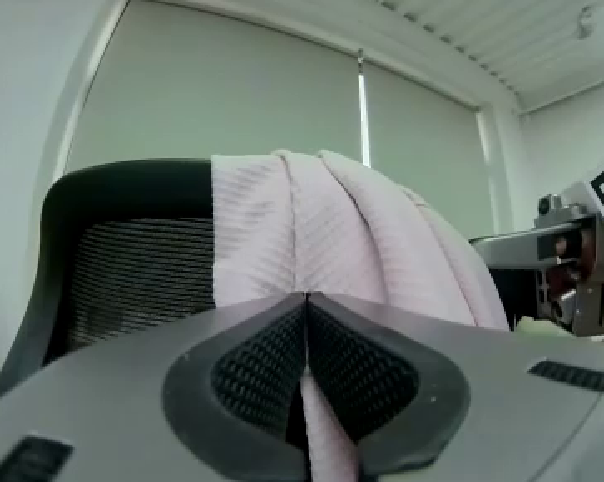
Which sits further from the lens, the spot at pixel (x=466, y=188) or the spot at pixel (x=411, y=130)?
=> The spot at pixel (x=466, y=188).
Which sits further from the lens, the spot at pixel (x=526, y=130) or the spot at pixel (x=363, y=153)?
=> The spot at pixel (x=526, y=130).
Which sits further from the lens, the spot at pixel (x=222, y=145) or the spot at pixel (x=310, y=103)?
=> The spot at pixel (x=310, y=103).
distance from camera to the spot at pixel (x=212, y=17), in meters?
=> Around 1.15 m.
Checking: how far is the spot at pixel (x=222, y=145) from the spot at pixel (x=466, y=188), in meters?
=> Around 2.23 m.
